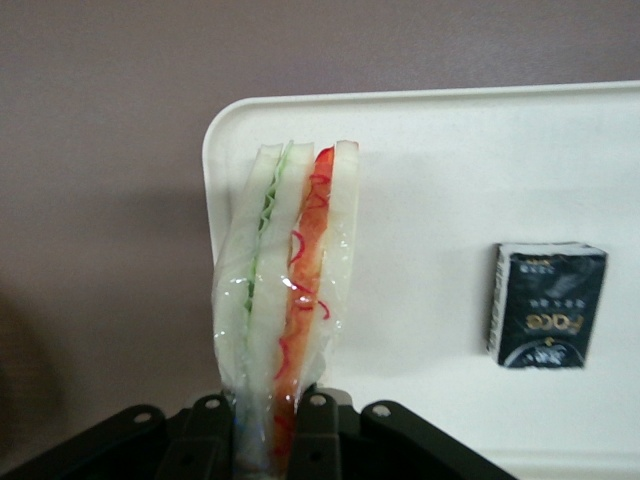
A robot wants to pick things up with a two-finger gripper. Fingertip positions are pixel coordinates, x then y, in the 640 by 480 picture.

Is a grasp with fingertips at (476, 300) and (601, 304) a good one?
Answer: Yes

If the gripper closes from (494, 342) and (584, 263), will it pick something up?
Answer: No

